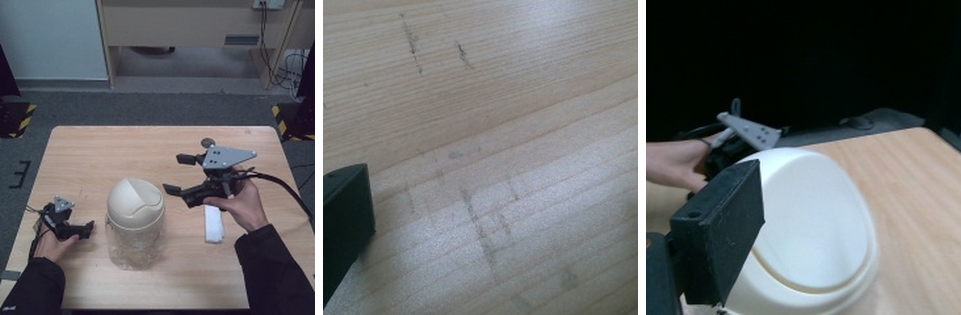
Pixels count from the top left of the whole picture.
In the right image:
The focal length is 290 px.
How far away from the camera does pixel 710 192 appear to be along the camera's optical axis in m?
0.078

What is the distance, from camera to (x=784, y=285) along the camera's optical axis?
0.544 ft

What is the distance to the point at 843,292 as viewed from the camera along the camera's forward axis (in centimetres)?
17.3

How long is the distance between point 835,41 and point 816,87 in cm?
25.0

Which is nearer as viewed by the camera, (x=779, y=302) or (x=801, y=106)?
(x=779, y=302)

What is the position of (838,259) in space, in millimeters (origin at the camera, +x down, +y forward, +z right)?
(65, 180, 22)

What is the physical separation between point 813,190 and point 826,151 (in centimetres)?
37.5

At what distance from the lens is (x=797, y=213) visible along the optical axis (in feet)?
0.604

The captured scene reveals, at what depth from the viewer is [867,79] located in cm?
155.6

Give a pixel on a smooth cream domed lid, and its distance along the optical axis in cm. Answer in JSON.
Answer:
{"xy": [809, 222], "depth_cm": 18.5}

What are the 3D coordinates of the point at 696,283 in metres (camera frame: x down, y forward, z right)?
(0.029, 0.070, -0.024)

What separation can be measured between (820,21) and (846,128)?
704mm

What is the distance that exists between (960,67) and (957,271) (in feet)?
4.320

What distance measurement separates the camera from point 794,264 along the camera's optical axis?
0.559 feet

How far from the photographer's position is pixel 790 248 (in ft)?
0.570

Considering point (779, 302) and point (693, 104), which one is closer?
point (779, 302)

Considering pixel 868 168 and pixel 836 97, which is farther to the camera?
pixel 836 97

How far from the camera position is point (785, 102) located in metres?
1.514
